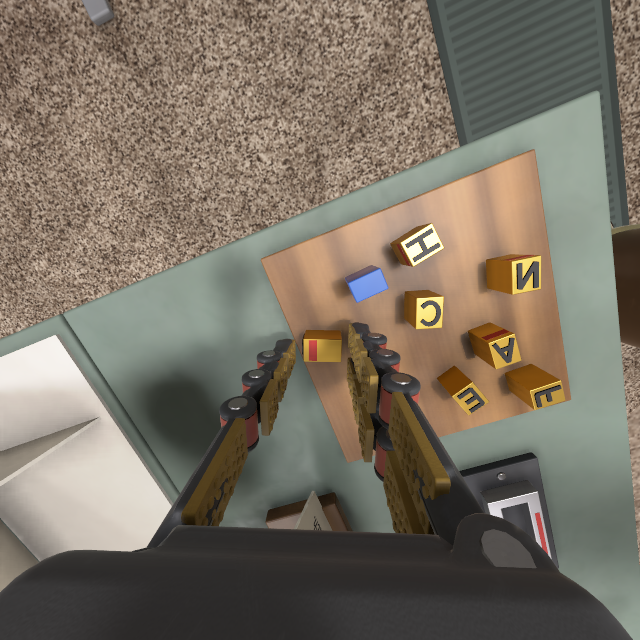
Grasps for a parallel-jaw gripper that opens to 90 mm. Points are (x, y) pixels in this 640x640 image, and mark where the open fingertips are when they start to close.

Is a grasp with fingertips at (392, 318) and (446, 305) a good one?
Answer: Yes

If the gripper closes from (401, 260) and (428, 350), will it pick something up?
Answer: No

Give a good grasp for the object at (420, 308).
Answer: [[390, 307], [446, 305]]

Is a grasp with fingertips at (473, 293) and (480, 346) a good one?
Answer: No

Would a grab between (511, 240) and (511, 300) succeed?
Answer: Yes

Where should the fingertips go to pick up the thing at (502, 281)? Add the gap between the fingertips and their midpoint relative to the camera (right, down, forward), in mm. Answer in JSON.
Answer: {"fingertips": [[500, 238], [520, 299]], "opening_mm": 48, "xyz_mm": [135, -36, 182]}

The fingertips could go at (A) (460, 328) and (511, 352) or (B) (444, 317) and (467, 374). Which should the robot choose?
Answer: A

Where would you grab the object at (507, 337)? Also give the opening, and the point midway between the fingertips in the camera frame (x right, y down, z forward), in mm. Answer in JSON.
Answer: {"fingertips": [[460, 351], [514, 331]], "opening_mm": 41, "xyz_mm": [128, 16, 197]}

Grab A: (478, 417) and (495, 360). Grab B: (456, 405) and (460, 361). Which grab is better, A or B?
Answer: B

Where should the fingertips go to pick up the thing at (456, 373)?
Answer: [[436, 399], [478, 369]]

